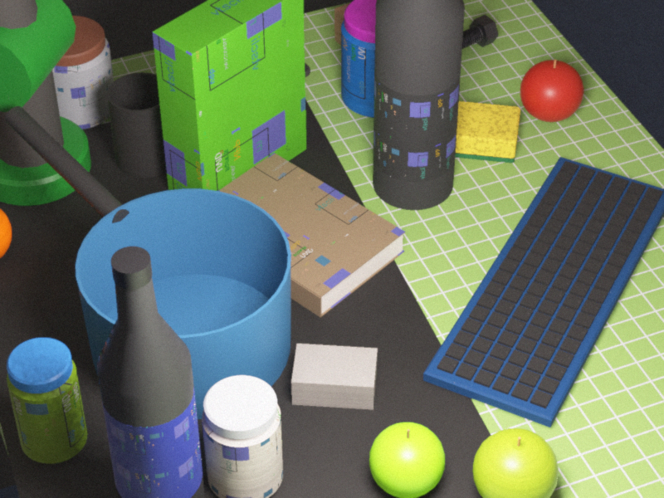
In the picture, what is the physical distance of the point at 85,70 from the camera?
171.4 centimetres

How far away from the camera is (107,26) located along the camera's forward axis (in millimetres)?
2053

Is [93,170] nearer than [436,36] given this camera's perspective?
No

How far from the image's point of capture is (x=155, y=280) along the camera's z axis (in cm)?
158.7

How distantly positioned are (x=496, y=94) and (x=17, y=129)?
571mm

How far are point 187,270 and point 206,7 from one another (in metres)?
0.268

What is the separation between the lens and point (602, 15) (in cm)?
352.5

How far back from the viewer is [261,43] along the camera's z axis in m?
1.591

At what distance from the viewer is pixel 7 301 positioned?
5.166 feet

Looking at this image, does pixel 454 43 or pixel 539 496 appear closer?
pixel 539 496

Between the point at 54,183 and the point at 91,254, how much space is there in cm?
20.2

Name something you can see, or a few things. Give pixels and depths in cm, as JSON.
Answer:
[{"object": "bottle", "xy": [148, 392], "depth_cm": 123.3}, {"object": "pot", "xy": [192, 269], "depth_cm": 159.1}]

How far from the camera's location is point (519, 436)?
134.1cm

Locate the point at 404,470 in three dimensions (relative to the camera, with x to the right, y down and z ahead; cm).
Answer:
(6.3, 19.1, 135.2)

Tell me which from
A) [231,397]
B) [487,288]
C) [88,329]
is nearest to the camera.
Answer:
[231,397]

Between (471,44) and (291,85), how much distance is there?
0.303m

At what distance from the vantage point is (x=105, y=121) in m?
1.785

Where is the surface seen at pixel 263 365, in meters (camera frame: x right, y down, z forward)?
(-0.064, 0.109, 1.457)
